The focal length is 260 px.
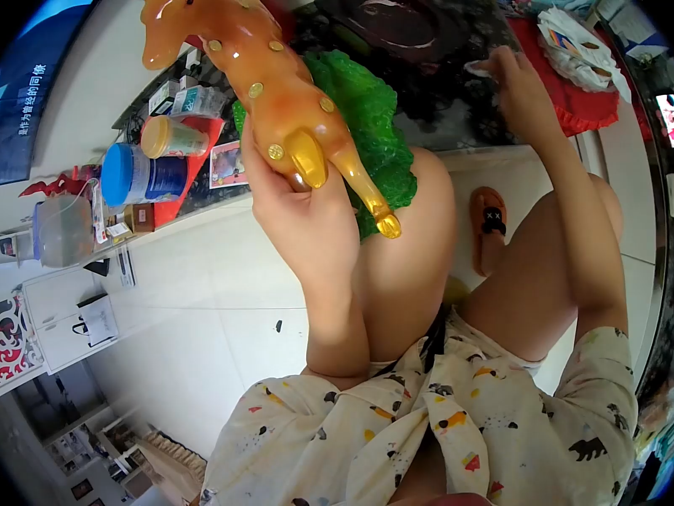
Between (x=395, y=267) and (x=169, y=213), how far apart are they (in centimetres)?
53.9

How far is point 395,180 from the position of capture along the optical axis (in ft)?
0.778

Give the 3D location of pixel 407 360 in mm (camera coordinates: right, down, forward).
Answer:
(102, 156, 343)

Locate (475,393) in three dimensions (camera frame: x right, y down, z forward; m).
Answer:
(0.157, 0.158, 0.230)

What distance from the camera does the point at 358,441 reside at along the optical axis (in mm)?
199

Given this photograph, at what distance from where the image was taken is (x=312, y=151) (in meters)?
0.130

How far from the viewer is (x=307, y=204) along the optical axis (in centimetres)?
17.1

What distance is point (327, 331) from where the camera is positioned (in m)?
0.238

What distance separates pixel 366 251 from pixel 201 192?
0.388 meters

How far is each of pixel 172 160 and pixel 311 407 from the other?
1.696 feet

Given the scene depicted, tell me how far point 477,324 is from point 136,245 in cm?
169.7

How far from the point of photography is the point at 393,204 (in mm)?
247

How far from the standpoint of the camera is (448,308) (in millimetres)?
486

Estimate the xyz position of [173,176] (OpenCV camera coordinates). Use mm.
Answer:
(-345, -165, 450)

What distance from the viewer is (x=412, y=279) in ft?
0.990

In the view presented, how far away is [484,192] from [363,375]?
0.596m

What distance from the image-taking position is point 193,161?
1.564 feet
